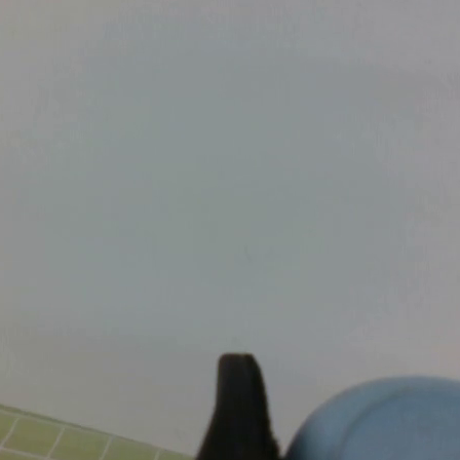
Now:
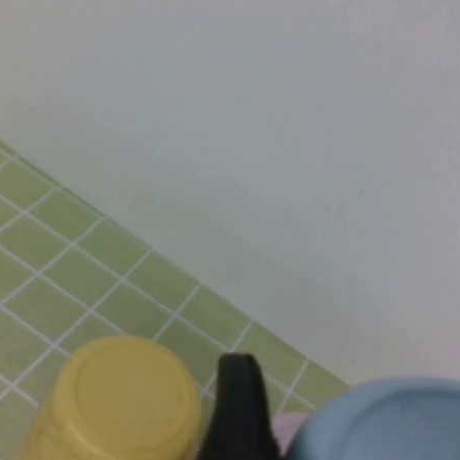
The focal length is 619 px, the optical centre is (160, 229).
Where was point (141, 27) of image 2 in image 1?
[58, 265]
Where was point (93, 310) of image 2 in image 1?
out of view
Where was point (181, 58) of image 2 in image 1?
[94, 276]
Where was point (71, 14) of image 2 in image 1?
[5, 272]
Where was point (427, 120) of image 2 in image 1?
[270, 267]
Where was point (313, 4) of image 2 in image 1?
[164, 219]
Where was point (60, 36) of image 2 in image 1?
[2, 289]
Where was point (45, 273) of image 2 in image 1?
out of view
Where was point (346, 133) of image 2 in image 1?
[225, 291]
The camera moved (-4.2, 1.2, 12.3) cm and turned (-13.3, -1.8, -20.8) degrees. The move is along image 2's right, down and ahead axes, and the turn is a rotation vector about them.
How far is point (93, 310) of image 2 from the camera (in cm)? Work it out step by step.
In image 1: out of view, so can't triangulate
Depth ≈ 46.6 cm
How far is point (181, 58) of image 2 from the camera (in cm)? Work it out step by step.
In image 1: (94, 276)
Lens distortion: small
With the camera's turn undone = (94, 276) rotated by (13.3, 1.8, 20.8) degrees = (126, 111)
Shift in x = 126 - 181 = -55 px
Pixels from centre = 126 - 160 = -34 px
Depth = (focal length * move right - pixels from centre * move ahead) / shift = (619 * (-4.2) - (-34) * 12.3) / (-55) = (-2599.8 - (-418.2)) / (-55) = -2181.6 / (-55) = 39.7 cm
